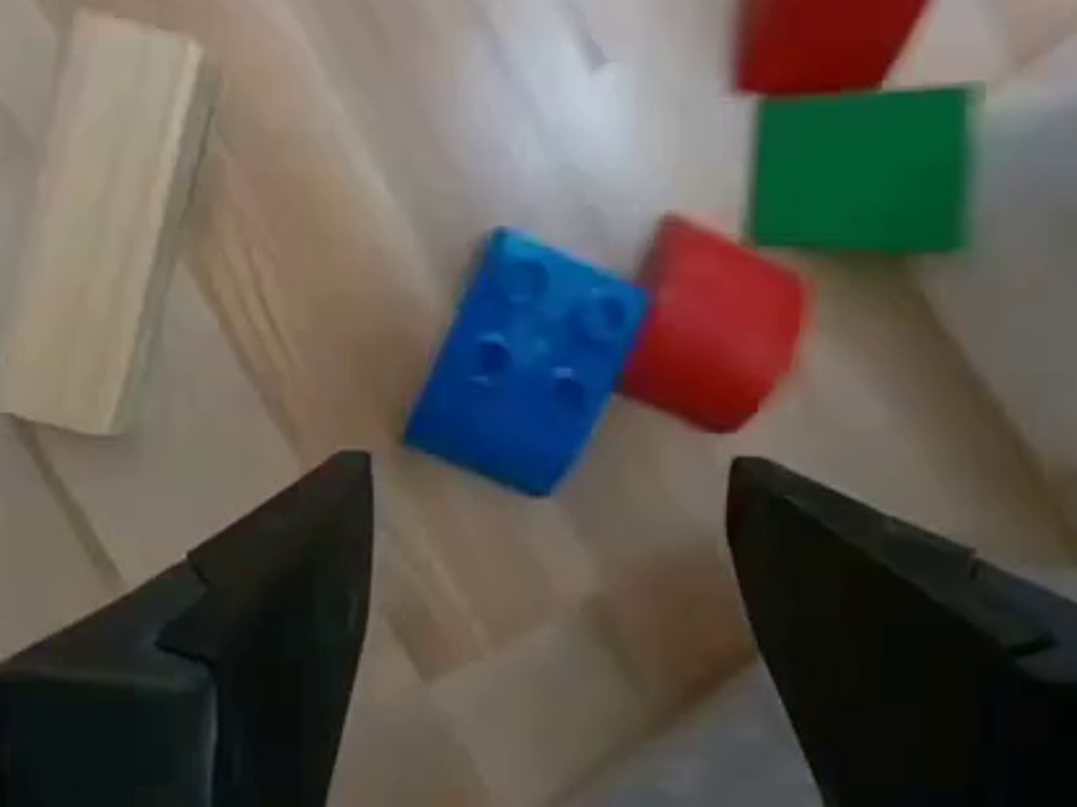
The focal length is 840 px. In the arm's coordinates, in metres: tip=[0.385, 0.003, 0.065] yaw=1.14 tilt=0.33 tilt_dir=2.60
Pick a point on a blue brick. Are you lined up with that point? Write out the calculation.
Blue brick: at (538, 341)
Spot straight below the gripper: (524, 433)
Offset right in the picture ≈ 0.003 m
Offset up in the picture ≈ 0.018 m
Picture right, in the arm's axes = (cos(yaw), sin(yaw)) = (cos(1.14), sin(1.14)) = (0.418, 0.909)
Picture up, in the arm's axes = (-sin(yaw), cos(yaw)) = (-0.909, 0.418)
Move = offset right * picture right + offset up * picture up = 0.003 * (0.418, 0.909) + 0.018 * (-0.909, 0.418) = (-0.015, 0.010) m
New position = tip + move = (0.385, 0.003) + (-0.015, 0.010) = (0.370, 0.013) m
Length of the move = sqrt((-0.015)^2 + 0.010^2) = 0.018 m
Lined up (within 0.02 m)? 0.018 < 0.02, so yes
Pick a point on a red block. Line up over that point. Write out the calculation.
Red block: at (712, 356)
Spot straight below the gripper: (524, 433)
Offset right in the picture ≈ 0.036 m
Offset up in the picture ≈ 0.015 m
Picture right, in the arm's axes = (cos(yaw), sin(yaw)) = (cos(1.14), sin(1.14)) = (0.418, 0.909)
Picture up, in the arm's axes = (-sin(yaw), cos(yaw)) = (-0.909, 0.418)
Move = offset right * picture right + offset up * picture up = 0.036 * (0.418, 0.909) + 0.015 * (-0.909, 0.418) = (0.001, 0.039) m
New position = tip + move = (0.385, 0.003) + (0.001, 0.039) = (0.386, 0.042) m
Length of the move = sqrt(0.001^2 + 0.039^2) = 0.039 m
Lined up before moving (within 0.02 m)? 0.039 >= 0.02, so no
